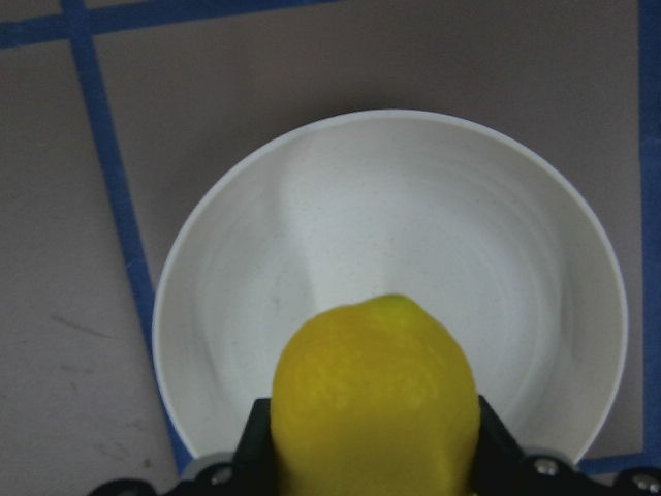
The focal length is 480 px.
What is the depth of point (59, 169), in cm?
21.1
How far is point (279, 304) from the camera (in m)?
0.221
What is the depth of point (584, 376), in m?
0.212
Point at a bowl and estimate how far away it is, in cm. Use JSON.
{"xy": [428, 207], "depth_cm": 21.0}
